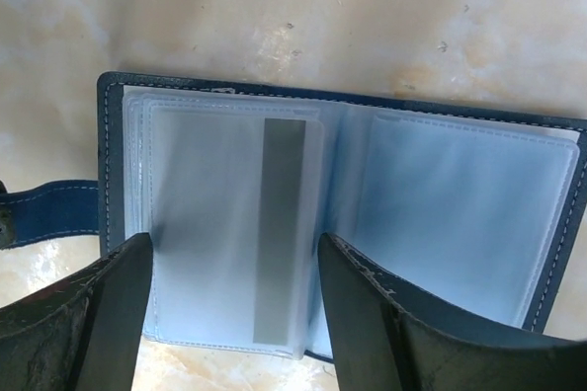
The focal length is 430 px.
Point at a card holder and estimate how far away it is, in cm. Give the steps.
Pixel: (247, 167)
Endpoints: (103, 203), (568, 251)
Span in the image = √((568 − 103)² + (251 − 203)²) = 467 px
Physical span ≈ 15.7 cm
Depth = focal length × physical span ÷ span in the image = 430 × 15.7 ÷ 467 = 14.5 cm
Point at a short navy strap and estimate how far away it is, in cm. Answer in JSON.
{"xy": [52, 209], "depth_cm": 14.2}
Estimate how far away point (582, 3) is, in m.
0.121
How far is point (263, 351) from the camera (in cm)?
16.3
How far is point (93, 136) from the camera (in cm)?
16.2
